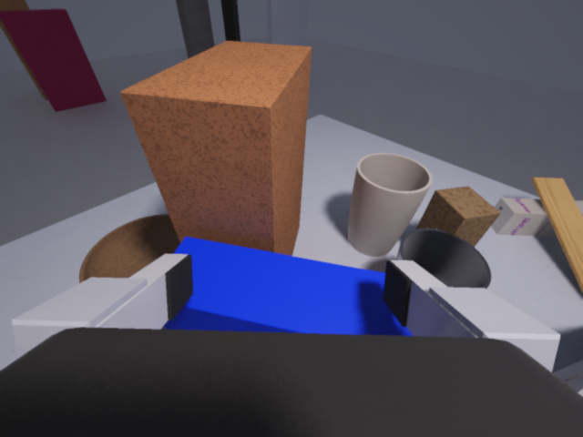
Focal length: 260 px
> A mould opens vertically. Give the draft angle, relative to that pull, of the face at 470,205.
90°
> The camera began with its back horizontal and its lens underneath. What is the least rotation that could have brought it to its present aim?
47°
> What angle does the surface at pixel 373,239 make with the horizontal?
84°
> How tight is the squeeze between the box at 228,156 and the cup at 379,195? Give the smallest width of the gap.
6.4 centimeters
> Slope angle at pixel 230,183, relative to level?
90°
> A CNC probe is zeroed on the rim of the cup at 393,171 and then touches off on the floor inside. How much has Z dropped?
11.5 centimeters
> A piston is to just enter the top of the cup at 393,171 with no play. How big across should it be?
7.8 centimeters
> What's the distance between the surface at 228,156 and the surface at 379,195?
18.5 centimeters
